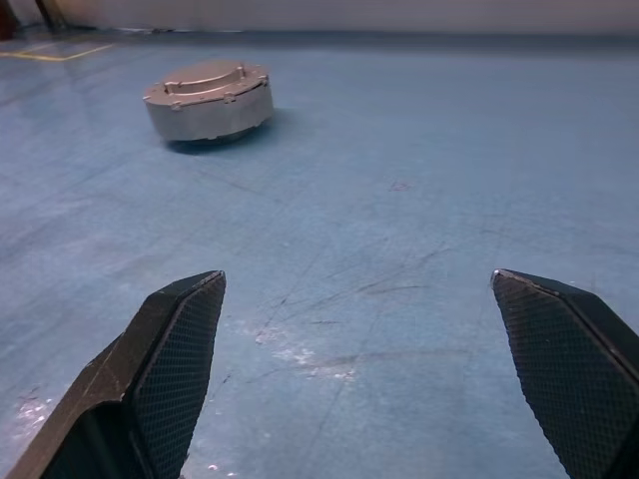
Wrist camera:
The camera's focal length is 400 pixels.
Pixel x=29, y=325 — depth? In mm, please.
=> 182 mm
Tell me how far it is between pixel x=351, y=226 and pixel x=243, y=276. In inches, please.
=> 2.7 in
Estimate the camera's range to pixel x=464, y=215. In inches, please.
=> 8.9 in
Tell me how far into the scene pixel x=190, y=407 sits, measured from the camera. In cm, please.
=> 7.9 cm
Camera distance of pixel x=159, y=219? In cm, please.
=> 25.5 cm
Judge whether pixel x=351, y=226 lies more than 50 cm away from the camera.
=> No
